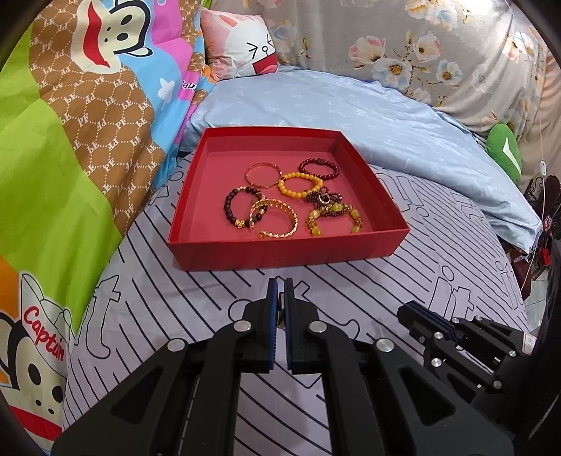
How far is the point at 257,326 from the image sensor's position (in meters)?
0.082

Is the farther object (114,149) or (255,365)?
(114,149)

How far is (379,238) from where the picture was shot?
0.204 meters

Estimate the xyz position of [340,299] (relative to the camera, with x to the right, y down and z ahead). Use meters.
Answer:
(0.059, 0.070, 0.200)

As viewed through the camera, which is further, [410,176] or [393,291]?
[410,176]

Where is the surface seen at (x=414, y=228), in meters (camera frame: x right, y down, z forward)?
(0.200, 0.000, 0.277)

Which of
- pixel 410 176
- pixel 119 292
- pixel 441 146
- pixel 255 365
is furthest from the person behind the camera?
pixel 441 146

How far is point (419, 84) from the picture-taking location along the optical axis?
2.576 feet

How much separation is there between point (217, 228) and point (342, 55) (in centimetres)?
107.6

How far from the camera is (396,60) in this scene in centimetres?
71.7

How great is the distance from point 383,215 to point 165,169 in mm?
358

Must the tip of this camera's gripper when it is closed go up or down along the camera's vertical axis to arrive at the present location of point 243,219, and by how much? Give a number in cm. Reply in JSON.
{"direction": "up", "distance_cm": 4.6}

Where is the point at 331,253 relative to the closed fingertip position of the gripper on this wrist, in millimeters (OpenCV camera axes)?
(51, -10, 80)

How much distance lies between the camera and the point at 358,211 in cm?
28.5

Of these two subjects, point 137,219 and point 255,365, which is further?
point 137,219

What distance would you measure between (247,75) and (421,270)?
0.878 meters

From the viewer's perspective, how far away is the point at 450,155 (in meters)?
0.449

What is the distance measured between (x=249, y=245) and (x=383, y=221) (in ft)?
0.564

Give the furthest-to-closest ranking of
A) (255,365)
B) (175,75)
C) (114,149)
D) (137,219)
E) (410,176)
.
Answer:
(410,176) > (175,75) > (137,219) > (114,149) > (255,365)

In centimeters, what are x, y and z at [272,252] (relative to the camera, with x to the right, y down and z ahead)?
(-0.7, 2.2, 19.5)

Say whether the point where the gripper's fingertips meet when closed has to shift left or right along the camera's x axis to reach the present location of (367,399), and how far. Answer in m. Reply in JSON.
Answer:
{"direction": "right", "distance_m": 0.024}

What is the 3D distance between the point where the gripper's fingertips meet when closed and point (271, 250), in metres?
0.064

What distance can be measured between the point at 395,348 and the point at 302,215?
8.65 inches

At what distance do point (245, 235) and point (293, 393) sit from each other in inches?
6.78

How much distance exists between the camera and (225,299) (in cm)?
19.1

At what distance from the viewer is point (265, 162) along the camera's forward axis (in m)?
0.338

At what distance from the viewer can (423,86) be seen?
0.783 metres
